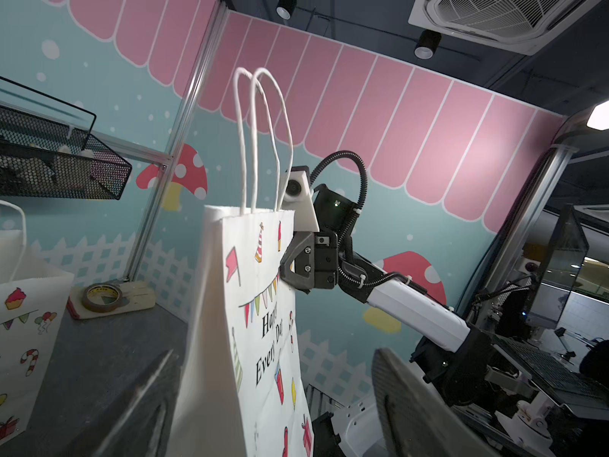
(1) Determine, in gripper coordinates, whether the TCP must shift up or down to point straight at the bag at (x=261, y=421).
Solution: Down.
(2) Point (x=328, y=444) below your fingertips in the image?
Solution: Yes.
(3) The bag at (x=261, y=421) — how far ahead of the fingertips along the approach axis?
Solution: About 0.032 m.
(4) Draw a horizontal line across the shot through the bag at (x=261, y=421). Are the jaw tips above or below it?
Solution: Above.
